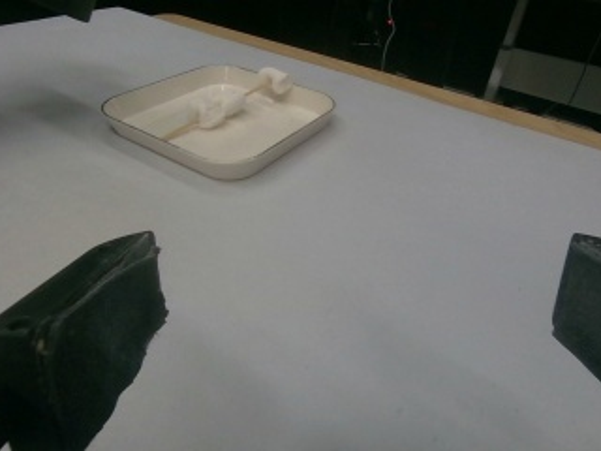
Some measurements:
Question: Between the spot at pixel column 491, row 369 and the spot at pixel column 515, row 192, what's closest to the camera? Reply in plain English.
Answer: The spot at pixel column 491, row 369 sits closer.

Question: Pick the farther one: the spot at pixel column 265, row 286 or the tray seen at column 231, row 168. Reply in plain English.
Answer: I think the tray seen at column 231, row 168.

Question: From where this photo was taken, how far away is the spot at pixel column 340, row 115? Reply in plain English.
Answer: It's 0.376m away.

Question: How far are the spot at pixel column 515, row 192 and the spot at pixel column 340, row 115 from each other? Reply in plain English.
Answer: Around 0.166m, point to point.

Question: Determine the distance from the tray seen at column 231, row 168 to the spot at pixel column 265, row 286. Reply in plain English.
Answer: Just about 0.095m.

